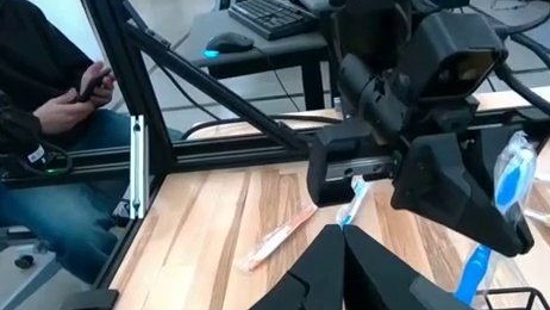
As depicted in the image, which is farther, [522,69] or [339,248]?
[522,69]

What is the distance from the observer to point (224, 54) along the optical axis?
37.24 inches

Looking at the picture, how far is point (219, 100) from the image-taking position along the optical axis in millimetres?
570

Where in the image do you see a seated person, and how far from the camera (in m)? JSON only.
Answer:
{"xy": [43, 54], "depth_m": 1.177}

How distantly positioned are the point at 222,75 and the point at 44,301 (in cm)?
121.9

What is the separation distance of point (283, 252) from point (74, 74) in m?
1.077

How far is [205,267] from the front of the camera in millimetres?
450

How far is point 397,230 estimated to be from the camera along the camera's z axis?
17.65 inches

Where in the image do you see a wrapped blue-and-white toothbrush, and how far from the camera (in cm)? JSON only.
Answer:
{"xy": [510, 179], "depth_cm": 18.9}

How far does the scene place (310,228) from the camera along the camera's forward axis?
478 millimetres

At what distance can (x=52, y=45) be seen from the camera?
1228mm

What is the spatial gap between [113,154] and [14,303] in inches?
45.71

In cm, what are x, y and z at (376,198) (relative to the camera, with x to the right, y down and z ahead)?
(13.7, 5.8, 50.6)

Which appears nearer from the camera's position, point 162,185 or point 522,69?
point 162,185

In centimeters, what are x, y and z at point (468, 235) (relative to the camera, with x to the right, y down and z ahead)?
(11.5, 4.8, 21.8)

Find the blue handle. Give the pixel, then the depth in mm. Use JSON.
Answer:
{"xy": [474, 274], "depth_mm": 218}

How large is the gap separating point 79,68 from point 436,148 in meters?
1.293

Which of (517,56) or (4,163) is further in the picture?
(517,56)

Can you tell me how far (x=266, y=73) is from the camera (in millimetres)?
1027

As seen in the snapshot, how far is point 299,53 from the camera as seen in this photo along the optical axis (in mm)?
952
